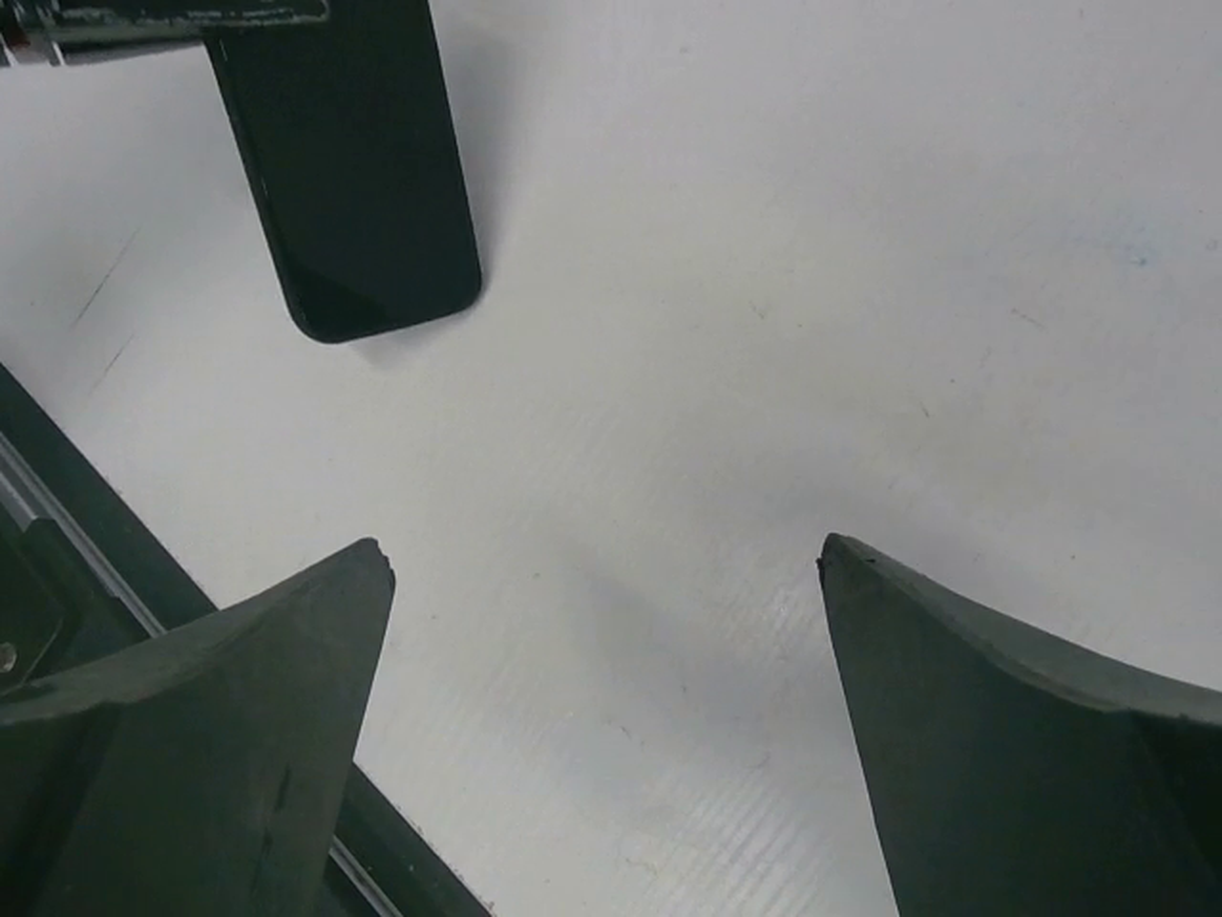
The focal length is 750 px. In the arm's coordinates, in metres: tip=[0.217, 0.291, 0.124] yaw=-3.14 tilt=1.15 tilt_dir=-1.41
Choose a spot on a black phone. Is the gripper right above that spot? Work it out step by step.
Black phone: pixel (337, 104)
Going straight down, the gripper lands at: (717, 596)
Gap right in the picture ≈ -0.109 m
Gap up in the picture ≈ 0.162 m
Picture right, in the arm's axes = (cos(yaw), sin(yaw)) = (cos(-3.14), sin(-3.14)) = (-1.000, -0.002)
Picture up, in the arm's axes = (-sin(yaw), cos(yaw)) = (0.002, -1.000)
Move = gap right * picture right + gap up * picture up = -0.109 * (-1.000, -0.002) + 0.162 * (0.002, -1.000) = (0.109, -0.162) m
Goal = tip + move = (0.217, 0.291) + (0.109, -0.162) = (0.326, 0.129) m
Distance to move = sqrt(0.109^2 + (-0.162)^2) = 0.195 m
Lined up (within 0.02 m)? 0.195 >= 0.02, so no
